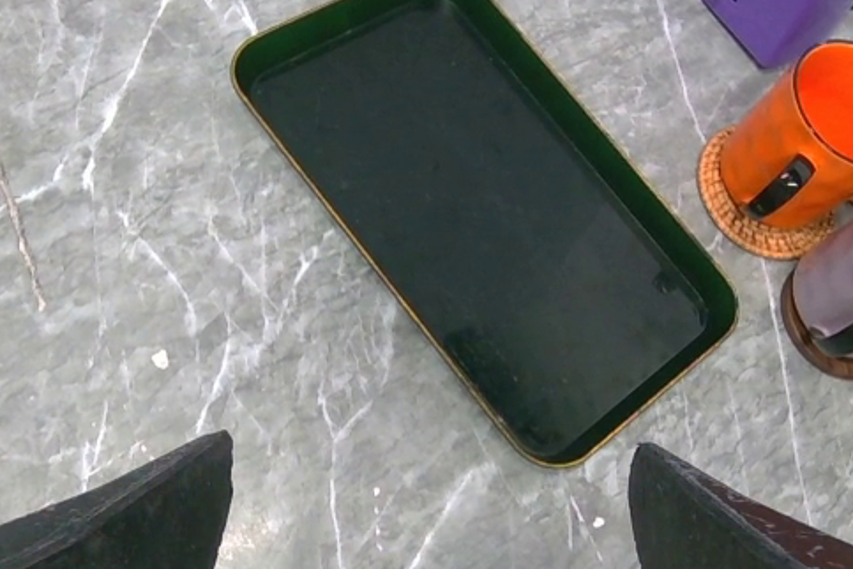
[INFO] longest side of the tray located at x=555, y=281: 31.7 centimetres
